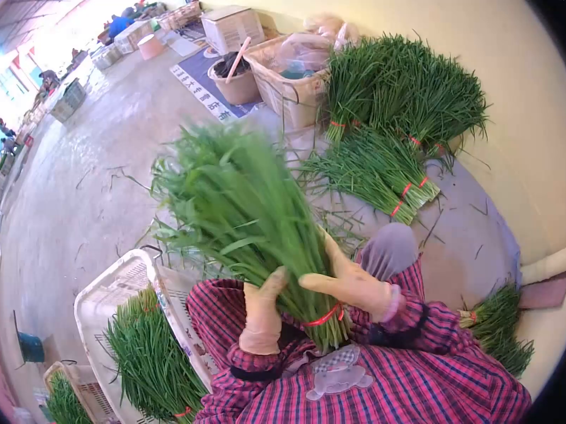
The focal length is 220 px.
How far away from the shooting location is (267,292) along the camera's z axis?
0.28 metres

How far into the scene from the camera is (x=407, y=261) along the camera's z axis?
1.203ft

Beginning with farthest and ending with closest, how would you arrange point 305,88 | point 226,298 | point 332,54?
point 305,88 → point 332,54 → point 226,298

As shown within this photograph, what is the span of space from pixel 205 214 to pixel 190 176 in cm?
5.7

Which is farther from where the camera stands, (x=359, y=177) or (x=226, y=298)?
(x=359, y=177)

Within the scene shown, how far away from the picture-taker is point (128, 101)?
4.979 feet

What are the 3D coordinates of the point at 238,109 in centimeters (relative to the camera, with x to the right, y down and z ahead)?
(-26.2, -62.6, 121.2)

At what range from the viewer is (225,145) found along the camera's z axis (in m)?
0.33

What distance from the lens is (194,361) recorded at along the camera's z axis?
40.2cm

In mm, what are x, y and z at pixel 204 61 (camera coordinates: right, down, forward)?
(-665, -1337, 1495)

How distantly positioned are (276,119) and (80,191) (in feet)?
5.24

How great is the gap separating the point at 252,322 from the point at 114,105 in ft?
8.11

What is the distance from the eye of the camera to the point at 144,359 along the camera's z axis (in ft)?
1.48

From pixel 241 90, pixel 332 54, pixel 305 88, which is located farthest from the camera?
pixel 241 90

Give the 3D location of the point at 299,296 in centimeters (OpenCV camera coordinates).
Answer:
(2.5, 12.2, 29.9)

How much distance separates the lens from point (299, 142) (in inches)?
40.05

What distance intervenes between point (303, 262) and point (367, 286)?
9.7 cm

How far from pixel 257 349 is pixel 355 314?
0.765ft

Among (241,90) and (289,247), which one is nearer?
(289,247)

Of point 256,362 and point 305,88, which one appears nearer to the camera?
point 256,362

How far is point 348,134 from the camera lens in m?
0.98

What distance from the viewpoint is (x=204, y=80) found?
4.474 feet

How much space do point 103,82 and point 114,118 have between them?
166.4cm
